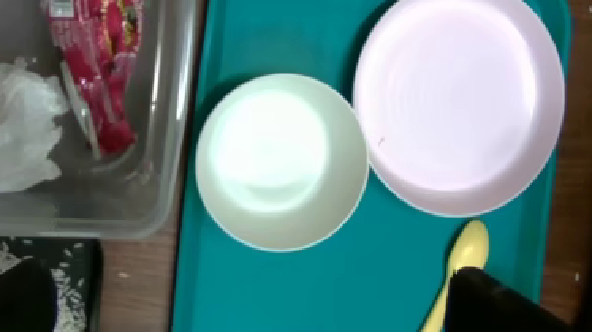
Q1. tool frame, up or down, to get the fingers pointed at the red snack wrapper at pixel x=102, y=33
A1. down

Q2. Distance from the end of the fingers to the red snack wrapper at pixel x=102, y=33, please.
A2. around 0.283 m

